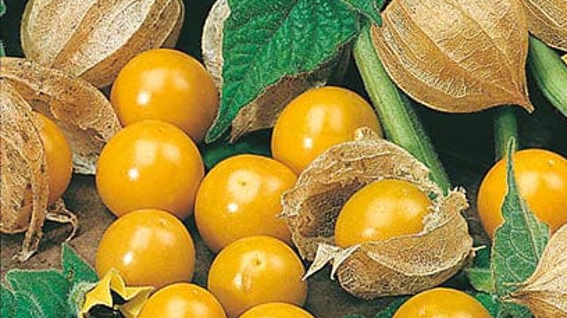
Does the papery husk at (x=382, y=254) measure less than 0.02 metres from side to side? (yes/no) no
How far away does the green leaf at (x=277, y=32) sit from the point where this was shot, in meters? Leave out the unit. 0.389
